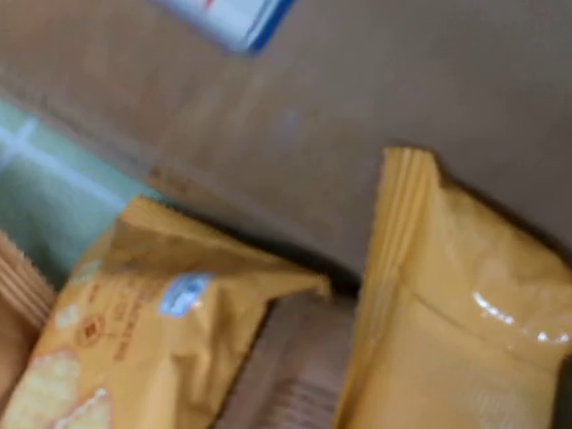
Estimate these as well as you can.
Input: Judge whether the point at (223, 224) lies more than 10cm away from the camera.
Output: yes
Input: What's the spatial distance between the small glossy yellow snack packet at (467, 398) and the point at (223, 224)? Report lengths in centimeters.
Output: around 9.2cm
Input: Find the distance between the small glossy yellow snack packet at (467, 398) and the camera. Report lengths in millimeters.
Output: around 133mm
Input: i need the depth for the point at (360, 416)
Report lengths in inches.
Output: around 5.4in
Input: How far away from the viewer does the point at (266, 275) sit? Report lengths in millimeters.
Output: around 190mm
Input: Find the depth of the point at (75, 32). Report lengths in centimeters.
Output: around 15.7cm
